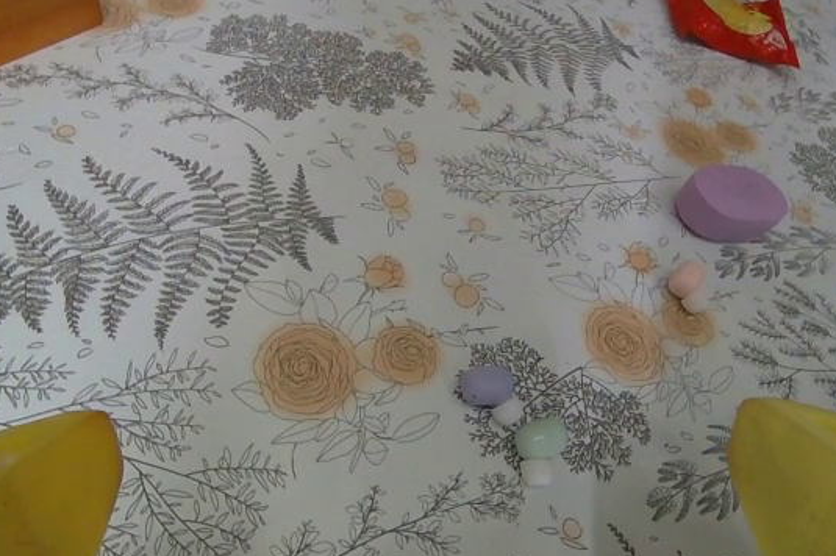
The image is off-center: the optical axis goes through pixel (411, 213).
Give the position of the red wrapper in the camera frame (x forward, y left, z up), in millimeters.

467, -247, 145

